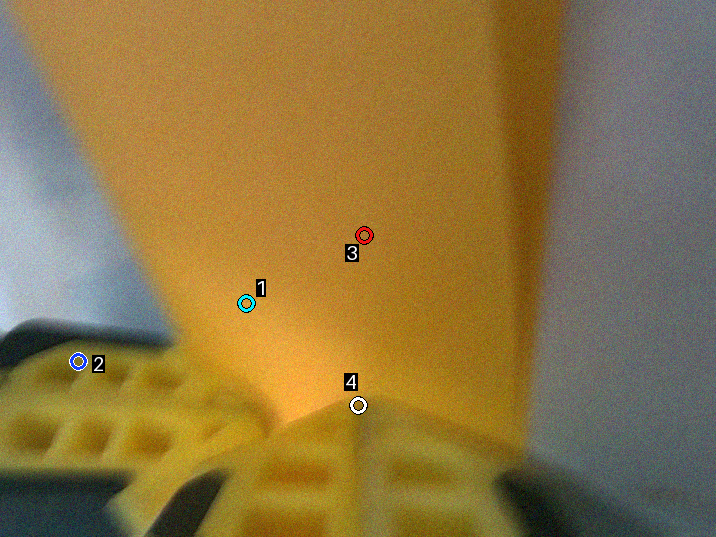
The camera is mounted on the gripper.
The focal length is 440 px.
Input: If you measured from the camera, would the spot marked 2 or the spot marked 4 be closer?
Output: spot marked 4
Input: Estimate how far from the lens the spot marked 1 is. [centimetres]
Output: 10.1
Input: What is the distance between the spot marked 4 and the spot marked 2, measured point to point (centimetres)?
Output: 7.9
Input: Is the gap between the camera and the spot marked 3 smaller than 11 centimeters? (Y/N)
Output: Y.
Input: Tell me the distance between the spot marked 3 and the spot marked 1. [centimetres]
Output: 4.2
